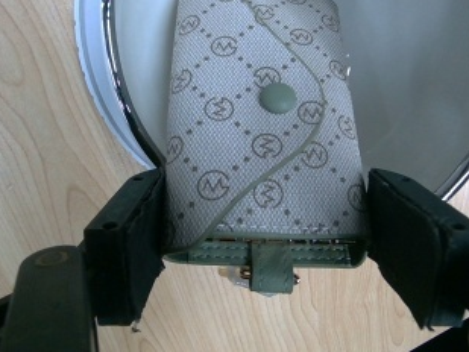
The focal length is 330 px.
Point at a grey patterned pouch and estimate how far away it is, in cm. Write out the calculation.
Location: (264, 188)
Edge pixels: (169, 140), (355, 140)
Apparent span = 355 − 169 = 186 px
True span ≈ 5.0 cm
Depth = focal length × true span / apparent span = 330 × 5.0 / 186 = 8.9 cm
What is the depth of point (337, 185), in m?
0.085
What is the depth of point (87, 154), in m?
0.164
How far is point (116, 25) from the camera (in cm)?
9.1
